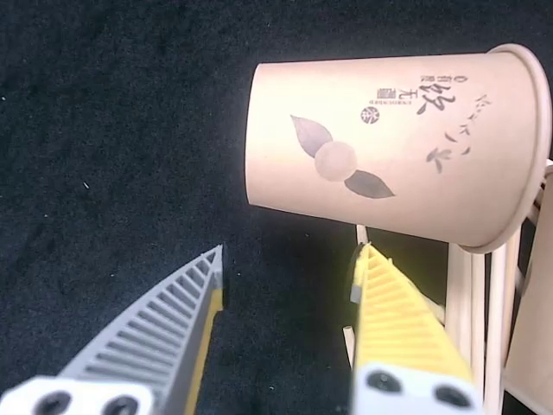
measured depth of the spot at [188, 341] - 9cm
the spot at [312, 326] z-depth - 17cm
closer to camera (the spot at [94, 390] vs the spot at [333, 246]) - the spot at [94, 390]
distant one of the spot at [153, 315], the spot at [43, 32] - the spot at [43, 32]
